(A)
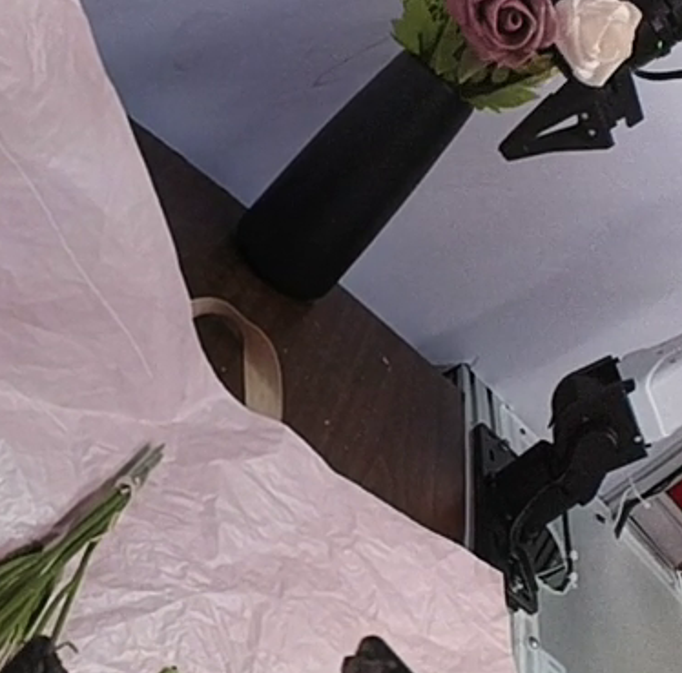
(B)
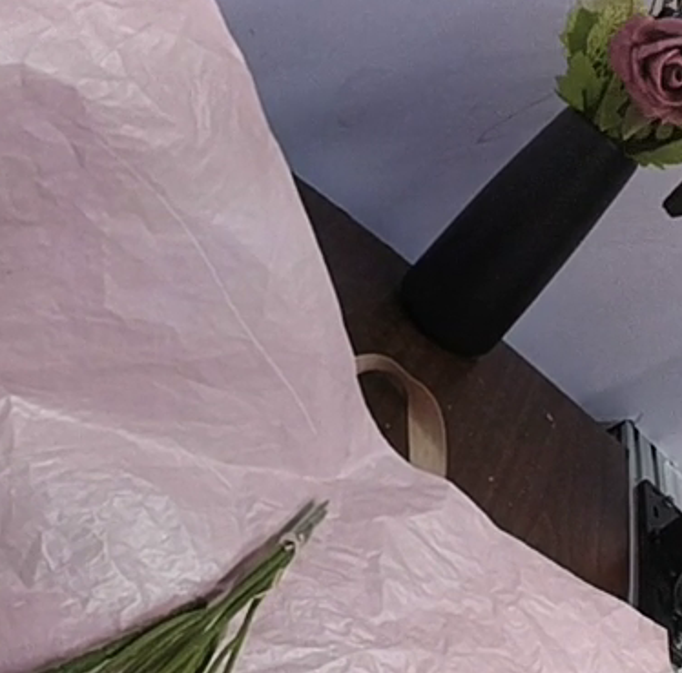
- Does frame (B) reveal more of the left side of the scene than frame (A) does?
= yes
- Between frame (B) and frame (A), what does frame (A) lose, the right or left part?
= left
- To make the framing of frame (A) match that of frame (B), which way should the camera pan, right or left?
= left
